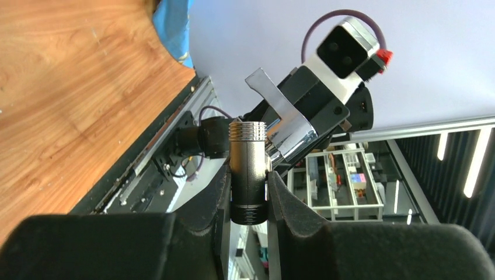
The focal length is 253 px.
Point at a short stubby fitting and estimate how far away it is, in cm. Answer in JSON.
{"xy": [248, 166], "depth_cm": 12.2}
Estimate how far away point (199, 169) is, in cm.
65.7
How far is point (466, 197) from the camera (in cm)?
323.8
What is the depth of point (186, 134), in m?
0.551
